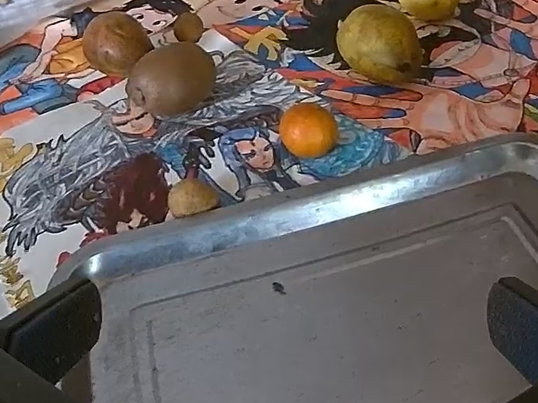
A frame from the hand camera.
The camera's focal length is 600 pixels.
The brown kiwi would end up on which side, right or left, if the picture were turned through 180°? right
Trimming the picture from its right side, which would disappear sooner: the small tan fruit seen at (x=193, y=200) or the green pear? the green pear
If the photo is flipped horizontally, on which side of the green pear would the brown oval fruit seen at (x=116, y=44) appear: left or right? right
